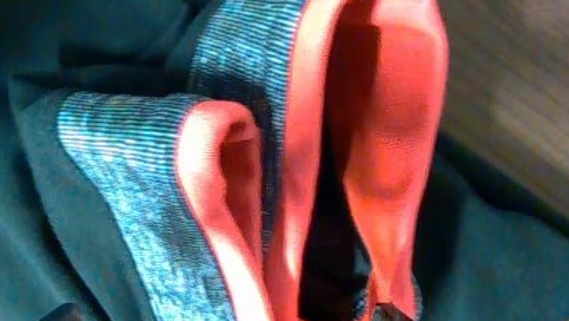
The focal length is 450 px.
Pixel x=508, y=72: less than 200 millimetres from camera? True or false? true
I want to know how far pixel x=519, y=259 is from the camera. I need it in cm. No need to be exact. It's about 16 centimetres away.
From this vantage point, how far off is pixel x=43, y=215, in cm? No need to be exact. About 14 centimetres from the camera.
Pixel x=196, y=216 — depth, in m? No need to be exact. It's about 0.09 metres away.
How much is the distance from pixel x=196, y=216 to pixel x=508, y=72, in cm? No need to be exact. Around 12 centimetres.
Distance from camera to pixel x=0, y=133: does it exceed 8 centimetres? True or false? true
